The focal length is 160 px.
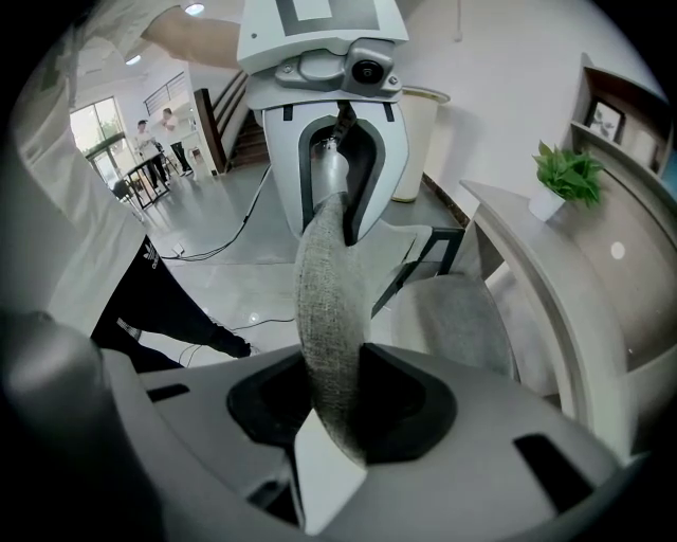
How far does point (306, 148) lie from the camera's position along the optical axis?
0.292 feet

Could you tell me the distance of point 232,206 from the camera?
1.283 metres

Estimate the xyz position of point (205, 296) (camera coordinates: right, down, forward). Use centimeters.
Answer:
(-108.6, 23.9, 100.7)

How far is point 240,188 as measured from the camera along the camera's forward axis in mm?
1481

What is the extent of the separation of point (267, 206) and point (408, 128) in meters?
1.188

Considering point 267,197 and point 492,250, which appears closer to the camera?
point 492,250

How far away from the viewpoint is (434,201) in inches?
44.54

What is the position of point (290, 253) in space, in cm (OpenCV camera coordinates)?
(-32.0, -7.8, 92.0)

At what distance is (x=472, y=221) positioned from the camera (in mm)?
401

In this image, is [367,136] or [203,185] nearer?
[367,136]

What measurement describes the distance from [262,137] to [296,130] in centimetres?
301.4

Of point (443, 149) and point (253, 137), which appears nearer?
point (443, 149)

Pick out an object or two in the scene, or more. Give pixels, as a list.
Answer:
- small green plant [571, 174]

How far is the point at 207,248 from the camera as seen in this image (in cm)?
99.4

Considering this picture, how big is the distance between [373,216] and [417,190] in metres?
1.219

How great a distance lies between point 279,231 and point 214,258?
0.519 m

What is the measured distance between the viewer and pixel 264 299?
1007 mm

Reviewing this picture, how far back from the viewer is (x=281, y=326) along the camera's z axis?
907 mm
